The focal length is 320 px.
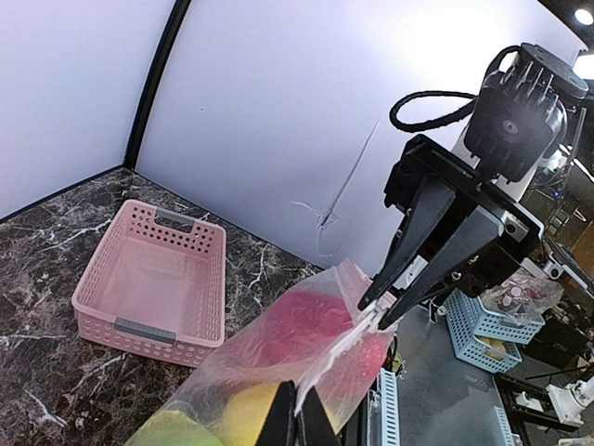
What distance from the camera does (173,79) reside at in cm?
77.8

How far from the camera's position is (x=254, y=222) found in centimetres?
88.9

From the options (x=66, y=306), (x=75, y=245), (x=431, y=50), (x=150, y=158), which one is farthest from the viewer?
(x=150, y=158)

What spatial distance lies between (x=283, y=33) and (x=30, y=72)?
1.878 ft

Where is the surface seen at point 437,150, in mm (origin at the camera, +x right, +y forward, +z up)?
(88, 171, 43)

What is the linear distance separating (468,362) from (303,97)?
0.824 metres

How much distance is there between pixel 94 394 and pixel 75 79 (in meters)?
0.587

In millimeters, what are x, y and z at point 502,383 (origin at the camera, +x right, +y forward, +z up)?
(595, 671, -443)

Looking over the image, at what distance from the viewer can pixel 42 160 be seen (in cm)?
52.1

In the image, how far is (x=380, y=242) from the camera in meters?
0.850

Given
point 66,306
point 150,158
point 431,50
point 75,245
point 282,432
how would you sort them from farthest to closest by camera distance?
point 150,158, point 431,50, point 75,245, point 66,306, point 282,432

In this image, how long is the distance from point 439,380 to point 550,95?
717 millimetres

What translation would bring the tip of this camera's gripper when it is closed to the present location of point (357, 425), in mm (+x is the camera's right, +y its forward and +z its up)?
(111, 352, -276)

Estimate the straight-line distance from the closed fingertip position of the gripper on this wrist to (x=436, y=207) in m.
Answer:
0.115

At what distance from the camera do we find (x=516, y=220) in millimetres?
149

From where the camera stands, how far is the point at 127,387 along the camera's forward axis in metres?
0.346

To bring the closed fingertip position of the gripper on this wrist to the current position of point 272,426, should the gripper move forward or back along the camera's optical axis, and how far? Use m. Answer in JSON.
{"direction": "back", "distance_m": 0.027}

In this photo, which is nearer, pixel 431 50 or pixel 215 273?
pixel 215 273

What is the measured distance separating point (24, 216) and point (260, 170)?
22.99 inches

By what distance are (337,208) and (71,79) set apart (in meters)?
0.711

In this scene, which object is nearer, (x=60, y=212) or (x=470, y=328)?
(x=60, y=212)

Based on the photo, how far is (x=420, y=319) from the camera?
2.683ft

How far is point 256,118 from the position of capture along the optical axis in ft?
2.558

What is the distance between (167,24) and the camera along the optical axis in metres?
0.699

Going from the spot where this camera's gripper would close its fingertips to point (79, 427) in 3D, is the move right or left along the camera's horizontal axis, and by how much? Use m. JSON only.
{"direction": "left", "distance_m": 0.251}

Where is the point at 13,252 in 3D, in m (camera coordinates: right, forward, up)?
(-0.479, 0.406, -0.049)
